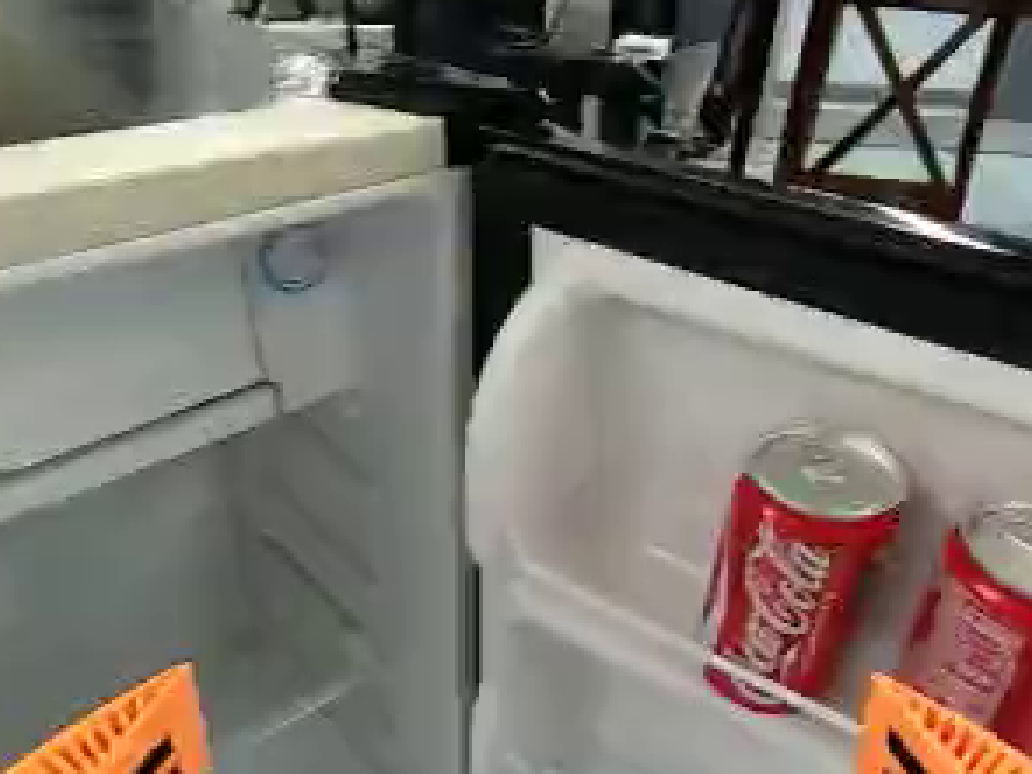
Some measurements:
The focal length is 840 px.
[INFO] the red can seen at (813, 516) width (real) (cm): 4.7
[INFO] the red can seen at (813, 516) longest visible dimension (cm): 9.2
